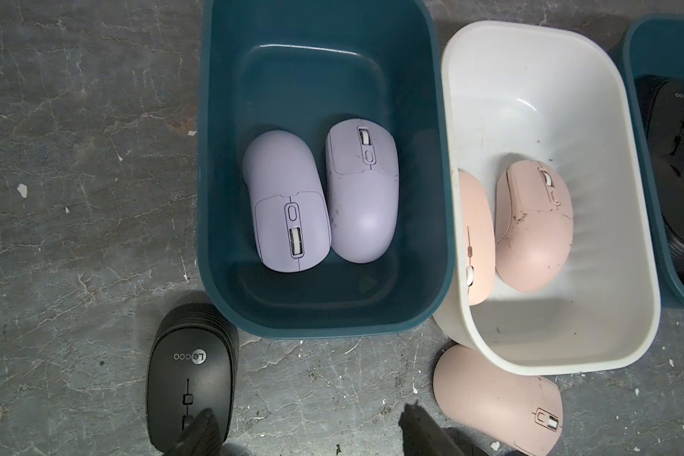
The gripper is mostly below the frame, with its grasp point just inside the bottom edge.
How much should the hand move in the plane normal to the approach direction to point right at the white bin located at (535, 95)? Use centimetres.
It's 21.1 centimetres right and 8.7 centimetres up.

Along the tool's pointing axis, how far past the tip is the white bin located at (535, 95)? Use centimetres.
About 25.9 centimetres along the axis.

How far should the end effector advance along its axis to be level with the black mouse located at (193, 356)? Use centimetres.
Roughly 9.3 centimetres.

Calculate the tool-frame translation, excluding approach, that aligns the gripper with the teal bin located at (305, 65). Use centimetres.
Shift 0.6 centimetres left and 10.9 centimetres up.

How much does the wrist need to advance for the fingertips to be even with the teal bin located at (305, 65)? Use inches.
Around 10.0 inches to go.

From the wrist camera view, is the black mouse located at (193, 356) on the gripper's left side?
yep

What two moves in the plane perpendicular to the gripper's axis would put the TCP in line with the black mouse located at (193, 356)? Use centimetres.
Move 8.0 centimetres left and 6.0 centimetres down.

